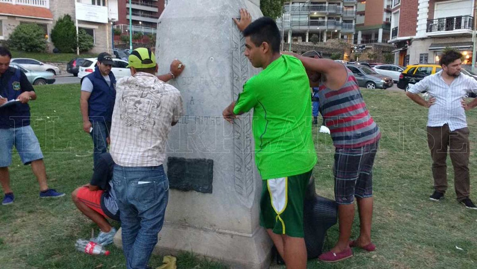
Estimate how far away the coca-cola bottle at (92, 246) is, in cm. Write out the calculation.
Endpoints: (75, 244), (109, 252)
Physical size ≈ 33.8 cm
Size in pixels = √((109 - 75)² + (252 - 244)²) = 35 px
Focal length ≈ 390 px
Depth = focal length × physical size / size in pixels = 390 × 33.8 / 35 = 376.6 cm
